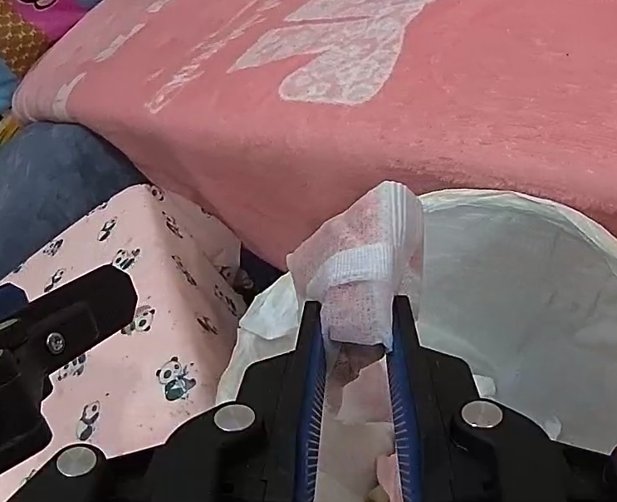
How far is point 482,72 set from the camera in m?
0.335

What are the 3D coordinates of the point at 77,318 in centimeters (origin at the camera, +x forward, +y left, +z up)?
(12.7, 6.2, -1.9)

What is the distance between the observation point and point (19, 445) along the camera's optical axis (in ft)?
0.287

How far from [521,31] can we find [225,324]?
34.6 centimetres

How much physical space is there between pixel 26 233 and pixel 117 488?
0.794 meters

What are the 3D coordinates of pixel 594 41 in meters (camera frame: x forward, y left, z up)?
(0.302, -0.201, 0.145)

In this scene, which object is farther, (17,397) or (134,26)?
(134,26)

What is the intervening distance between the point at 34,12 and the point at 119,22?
247 mm

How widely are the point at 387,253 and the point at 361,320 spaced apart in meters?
0.022

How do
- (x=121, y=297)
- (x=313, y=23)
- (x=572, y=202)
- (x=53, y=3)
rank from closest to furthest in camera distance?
(x=121, y=297), (x=572, y=202), (x=313, y=23), (x=53, y=3)

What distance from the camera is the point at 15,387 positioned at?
3.43 inches

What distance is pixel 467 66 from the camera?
0.348 meters

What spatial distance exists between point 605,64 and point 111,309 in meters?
0.324

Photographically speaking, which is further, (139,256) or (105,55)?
(105,55)

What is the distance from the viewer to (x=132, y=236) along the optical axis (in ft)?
1.560

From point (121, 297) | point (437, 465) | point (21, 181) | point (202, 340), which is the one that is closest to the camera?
point (437, 465)

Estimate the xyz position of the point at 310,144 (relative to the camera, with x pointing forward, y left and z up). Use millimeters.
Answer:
(386, -1, 81)

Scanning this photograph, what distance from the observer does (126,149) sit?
697 millimetres

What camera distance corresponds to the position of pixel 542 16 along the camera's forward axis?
0.346 metres

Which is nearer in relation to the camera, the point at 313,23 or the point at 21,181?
the point at 313,23

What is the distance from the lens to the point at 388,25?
436 millimetres

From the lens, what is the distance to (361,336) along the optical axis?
0.128 metres

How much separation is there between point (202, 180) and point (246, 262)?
0.136 m
